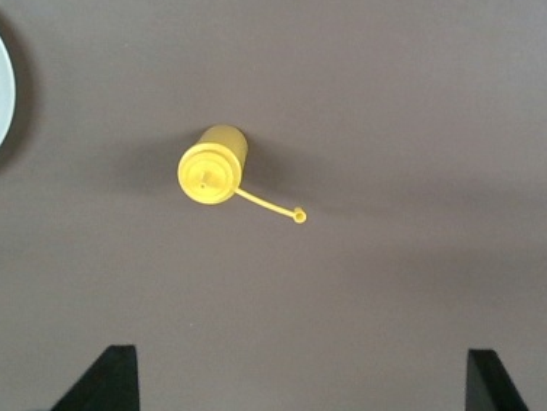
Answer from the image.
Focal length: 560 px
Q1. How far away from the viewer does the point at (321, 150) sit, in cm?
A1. Roughly 57 cm from the viewpoint.

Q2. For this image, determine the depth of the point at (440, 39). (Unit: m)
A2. That's 0.54 m.

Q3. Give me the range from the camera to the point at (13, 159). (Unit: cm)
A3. About 57 cm.

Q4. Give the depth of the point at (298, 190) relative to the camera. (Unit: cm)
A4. It's roughly 58 cm from the lens.

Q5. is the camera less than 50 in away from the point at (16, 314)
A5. Yep

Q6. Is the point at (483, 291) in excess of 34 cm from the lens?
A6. Yep

